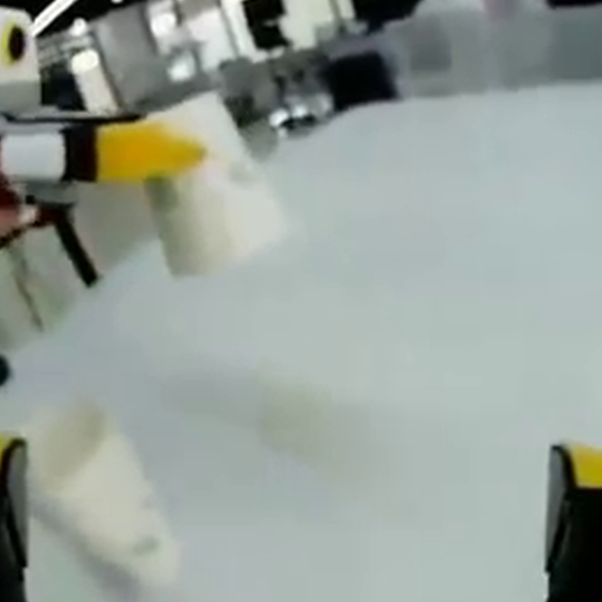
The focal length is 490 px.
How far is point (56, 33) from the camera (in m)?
5.406
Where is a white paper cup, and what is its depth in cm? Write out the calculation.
Location: (219, 212)
Edges: (151, 211), (251, 161)
Span in the image = √((251 − 151)² + (211 − 161)²) = 112 px
Real span ≈ 5.8 cm
Depth = focal length × real span ÷ span in the image = 490 × 5.8 ÷ 112 = 25.4 cm
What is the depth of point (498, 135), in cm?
77.4
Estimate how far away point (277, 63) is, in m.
5.803
